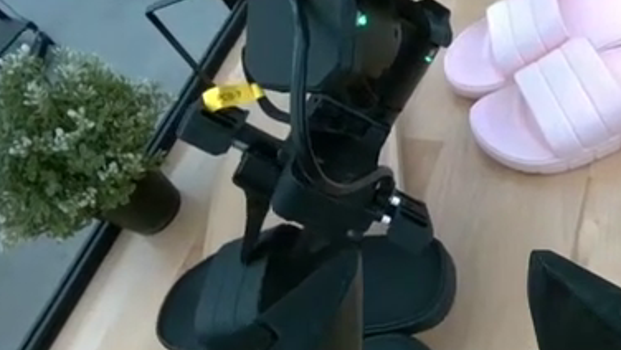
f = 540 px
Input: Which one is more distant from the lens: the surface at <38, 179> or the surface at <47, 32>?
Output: That's the surface at <47, 32>.
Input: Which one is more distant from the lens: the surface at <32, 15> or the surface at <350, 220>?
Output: That's the surface at <32, 15>.
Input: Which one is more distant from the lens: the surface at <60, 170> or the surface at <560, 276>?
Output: That's the surface at <60, 170>.
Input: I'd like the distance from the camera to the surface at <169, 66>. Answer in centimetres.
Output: I'd estimate 227.7 cm.
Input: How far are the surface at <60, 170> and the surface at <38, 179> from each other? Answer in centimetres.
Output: Somewhere around 1.7 cm.
